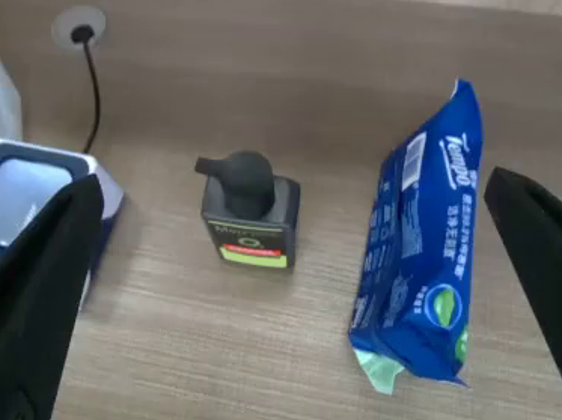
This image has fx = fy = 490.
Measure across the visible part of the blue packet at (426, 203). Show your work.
Physical size: about 17.3 cm
Edges: (403, 367), (440, 110)
Apparent size = sqrt((440 - 403)^2 + (367 - 110)^2) = 260 px
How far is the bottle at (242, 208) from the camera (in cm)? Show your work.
Physical size: about 6.1 cm
Edges: (202, 205), (297, 212)
Apparent size = sqrt((297 - 202)^2 + (212 - 205)^2) = 95 px
Distance = focal length * physical size / apparent size = 490 * 6.1 / 95 = 31.5 cm
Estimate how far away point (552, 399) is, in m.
0.36
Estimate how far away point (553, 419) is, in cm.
35.3
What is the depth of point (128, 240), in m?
0.42
